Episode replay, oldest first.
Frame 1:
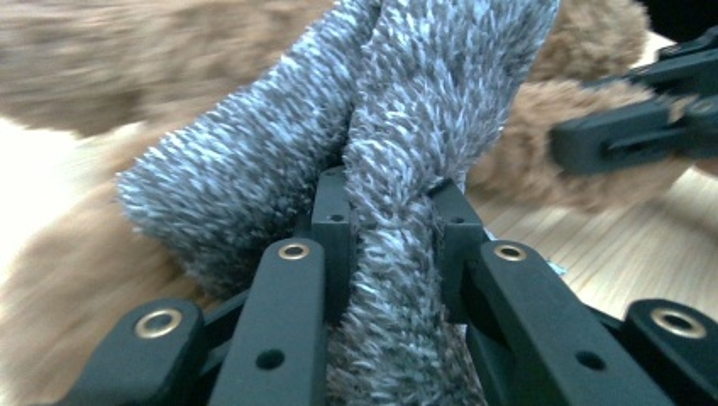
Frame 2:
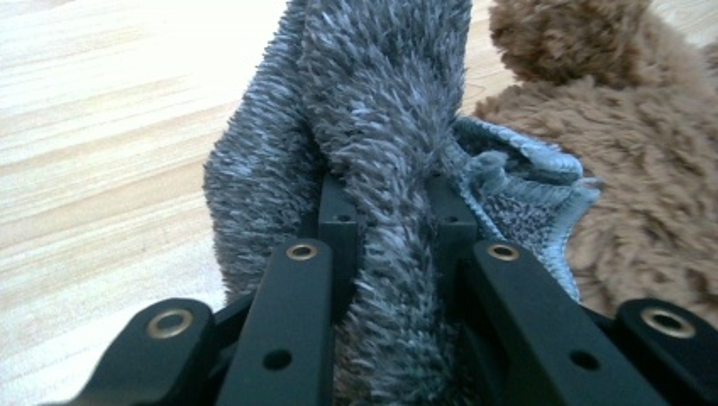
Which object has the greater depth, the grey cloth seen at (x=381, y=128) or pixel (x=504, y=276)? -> the grey cloth seen at (x=381, y=128)
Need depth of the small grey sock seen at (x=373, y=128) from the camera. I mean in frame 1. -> Maybe 9.0 cm.
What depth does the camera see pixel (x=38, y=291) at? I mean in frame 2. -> Pixel (x=38, y=291) sits about 16.6 cm away.
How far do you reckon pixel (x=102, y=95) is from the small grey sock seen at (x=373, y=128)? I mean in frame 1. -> They're about 11.6 cm apart.
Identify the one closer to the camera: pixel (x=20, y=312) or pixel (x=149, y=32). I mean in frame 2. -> That's pixel (x=20, y=312).
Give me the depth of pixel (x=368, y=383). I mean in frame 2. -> Roughly 8.0 cm.
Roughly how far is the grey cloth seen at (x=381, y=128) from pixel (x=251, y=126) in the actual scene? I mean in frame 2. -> I get 4.5 cm.
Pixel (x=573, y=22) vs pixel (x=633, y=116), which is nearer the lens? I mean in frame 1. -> Looks like pixel (x=633, y=116).
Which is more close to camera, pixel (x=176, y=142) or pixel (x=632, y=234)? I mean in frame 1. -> That's pixel (x=176, y=142).
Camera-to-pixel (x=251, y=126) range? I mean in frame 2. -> Somewhere near 11.5 cm.
